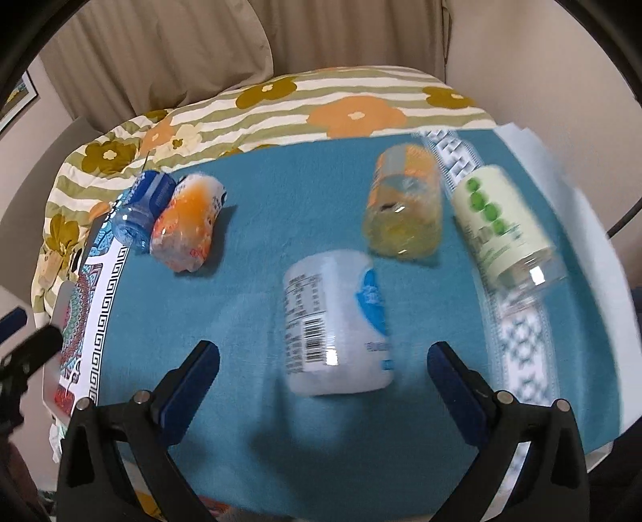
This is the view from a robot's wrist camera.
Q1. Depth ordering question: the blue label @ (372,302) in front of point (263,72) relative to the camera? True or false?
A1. true

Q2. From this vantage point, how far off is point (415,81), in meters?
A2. Maybe 0.720 m.

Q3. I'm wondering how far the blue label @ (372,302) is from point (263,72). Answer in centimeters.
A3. About 122.1 cm apart.

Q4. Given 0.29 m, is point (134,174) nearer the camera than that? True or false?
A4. false

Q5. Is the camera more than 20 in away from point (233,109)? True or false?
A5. true

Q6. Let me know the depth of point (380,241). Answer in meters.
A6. About 0.180 m from the camera.

